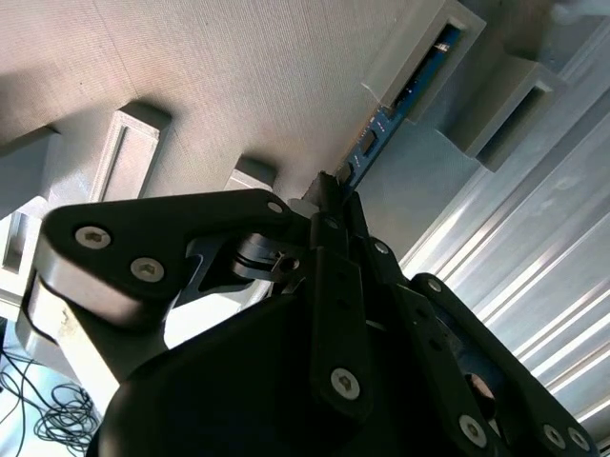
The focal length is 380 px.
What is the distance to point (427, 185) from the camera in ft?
0.536

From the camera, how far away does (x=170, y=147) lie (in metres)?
0.155

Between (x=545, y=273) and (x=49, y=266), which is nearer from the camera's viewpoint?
(x=49, y=266)

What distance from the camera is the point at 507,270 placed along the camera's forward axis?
7.60 inches

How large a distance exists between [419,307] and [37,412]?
181.4 centimetres

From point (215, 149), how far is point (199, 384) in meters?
0.112

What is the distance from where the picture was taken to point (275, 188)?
165 millimetres

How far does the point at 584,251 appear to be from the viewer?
18.7 centimetres

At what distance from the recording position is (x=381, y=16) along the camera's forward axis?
13.1 centimetres

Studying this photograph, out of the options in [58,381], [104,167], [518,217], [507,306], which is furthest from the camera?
[58,381]

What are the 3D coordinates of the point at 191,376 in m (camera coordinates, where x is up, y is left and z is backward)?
(-0.025, 0.019, -0.062)

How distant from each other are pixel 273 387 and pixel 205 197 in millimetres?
58

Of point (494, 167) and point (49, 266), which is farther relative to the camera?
point (494, 167)

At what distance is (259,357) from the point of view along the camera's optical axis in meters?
0.071

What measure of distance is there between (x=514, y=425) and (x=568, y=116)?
0.126 meters

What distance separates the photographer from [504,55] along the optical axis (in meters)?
0.134

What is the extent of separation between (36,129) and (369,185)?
0.137 meters

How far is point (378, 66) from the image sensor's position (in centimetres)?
13.7

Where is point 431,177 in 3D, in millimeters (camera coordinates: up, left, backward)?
(21, -55, -161)

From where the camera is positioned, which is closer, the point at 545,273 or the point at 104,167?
the point at 104,167

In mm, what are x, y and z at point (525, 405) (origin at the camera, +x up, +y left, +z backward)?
(-42, -52, -88)

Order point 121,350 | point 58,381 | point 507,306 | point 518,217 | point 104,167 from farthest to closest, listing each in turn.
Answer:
1. point 58,381
2. point 507,306
3. point 518,217
4. point 104,167
5. point 121,350

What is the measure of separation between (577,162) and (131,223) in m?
0.178
